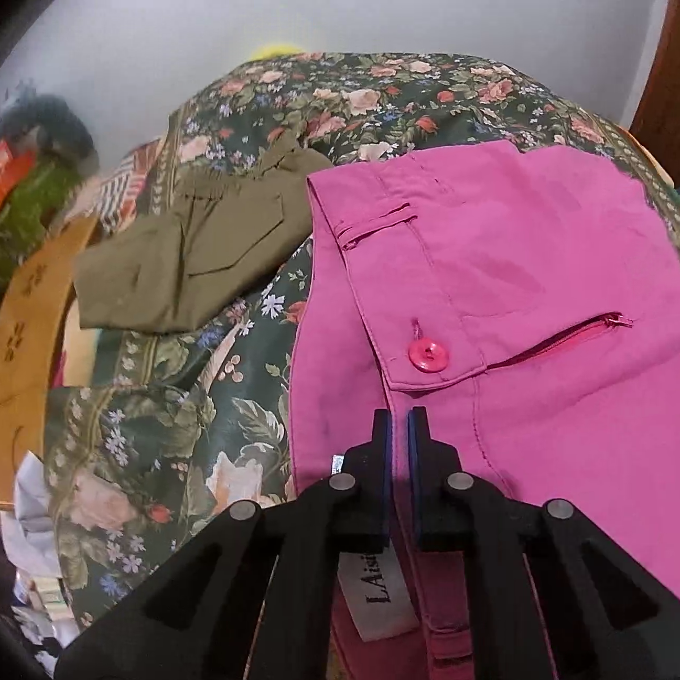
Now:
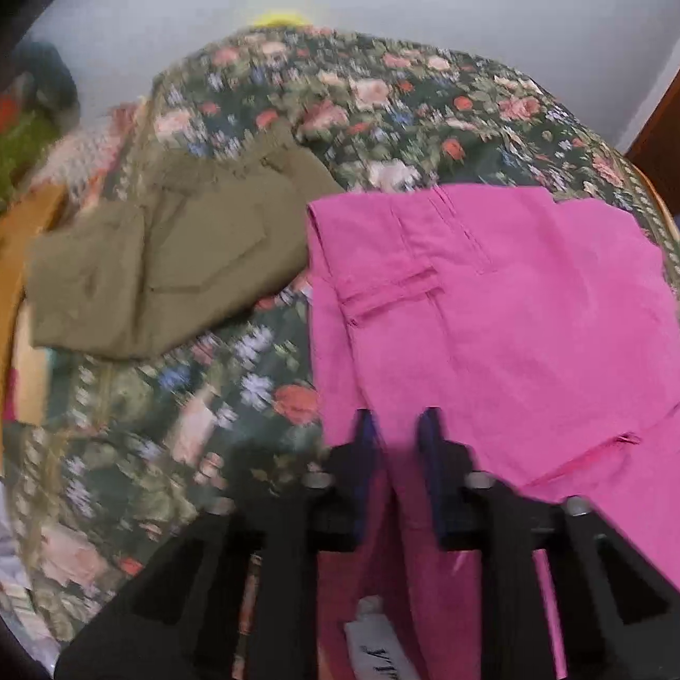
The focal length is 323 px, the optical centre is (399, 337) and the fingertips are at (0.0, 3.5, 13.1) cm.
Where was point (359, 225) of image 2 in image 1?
[346, 184]
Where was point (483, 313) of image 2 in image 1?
[456, 231]
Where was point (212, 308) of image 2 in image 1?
[241, 276]
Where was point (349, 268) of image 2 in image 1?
[341, 214]
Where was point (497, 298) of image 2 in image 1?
[466, 217]
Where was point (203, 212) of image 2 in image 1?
[230, 210]
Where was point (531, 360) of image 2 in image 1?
[506, 261]
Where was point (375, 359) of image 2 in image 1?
[364, 267]
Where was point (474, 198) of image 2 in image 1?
[443, 155]
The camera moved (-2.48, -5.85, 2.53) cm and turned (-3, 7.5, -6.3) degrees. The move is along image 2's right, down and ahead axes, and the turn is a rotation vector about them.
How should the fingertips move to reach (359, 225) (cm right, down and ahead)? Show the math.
In image 1: (346, 184)
Lens distortion: too large to triangulate
Depth ~ 15.7 cm
Right of the camera ~ -2.0 cm
Down from the camera ~ -5.7 cm
From the fingertips = (right, down, depth) - fingertips = (-2.0, -5.7, 15.7) - (0.0, 3.5, 13.1) = (-2.0, -9.2, 2.6) cm
Between the fingers? no
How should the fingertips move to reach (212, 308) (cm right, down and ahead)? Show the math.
In image 1: (241, 276)
Lens distortion: too large to triangulate
Depth ~ 20.2 cm
Right of the camera ~ -13.3 cm
Down from the camera ~ -2.1 cm
From the fingertips = (right, down, depth) - fingertips = (-13.3, -2.1, 20.2) - (0.0, 3.5, 13.1) = (-13.3, -5.6, 7.1) cm
Between the fingers? no
